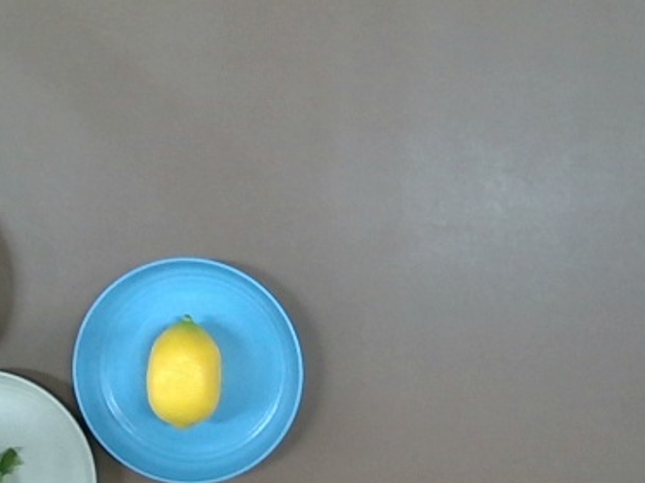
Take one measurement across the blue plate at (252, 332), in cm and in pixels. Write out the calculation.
Actual size ≈ 19.8 cm
Opposite edges: (75, 371), (302, 371)
Size in the image = 302 - 75 = 227 px
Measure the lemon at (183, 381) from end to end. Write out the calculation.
Actual size ≈ 9.1 cm
Opposite edges: (183, 318), (183, 426)
Size in the image = 426 - 318 = 108 px
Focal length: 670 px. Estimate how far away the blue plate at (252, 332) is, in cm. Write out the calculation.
Distance = focal length * actual size / size in the image = 670 * 19.8 / 227 = 58.4 cm
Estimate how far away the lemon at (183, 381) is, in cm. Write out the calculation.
Distance = focal length * actual size / size in the image = 670 * 9.1 / 108 = 56.5 cm
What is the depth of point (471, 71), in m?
0.57
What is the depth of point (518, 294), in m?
0.59
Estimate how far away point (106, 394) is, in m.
0.59
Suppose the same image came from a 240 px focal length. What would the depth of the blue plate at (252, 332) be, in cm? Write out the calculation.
Distance = focal length * actual size / size in the image = 240 * 19.8 / 227 = 20.9 cm
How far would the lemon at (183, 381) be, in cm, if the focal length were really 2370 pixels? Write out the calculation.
Distance = focal length * actual size / size in the image = 2370 * 9.1 / 108 = 199.7 cm
